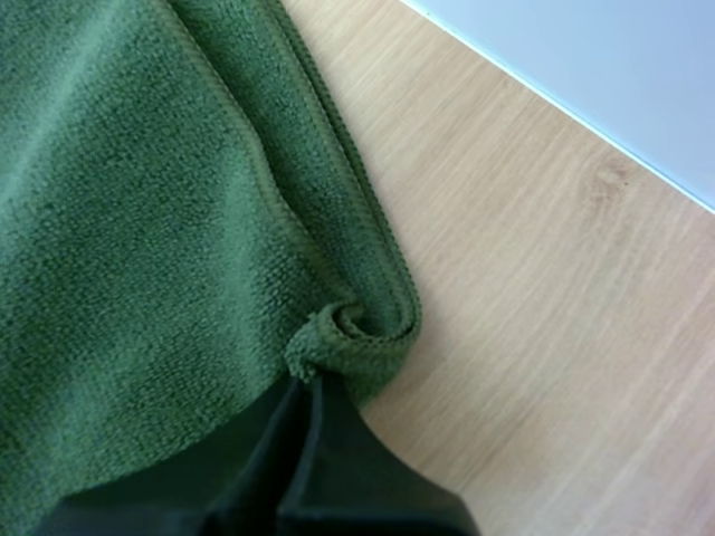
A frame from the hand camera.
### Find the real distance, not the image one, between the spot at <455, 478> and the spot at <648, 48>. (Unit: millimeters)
150 mm

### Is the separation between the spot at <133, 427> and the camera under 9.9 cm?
no

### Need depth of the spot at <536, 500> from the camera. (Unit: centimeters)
12.0 cm

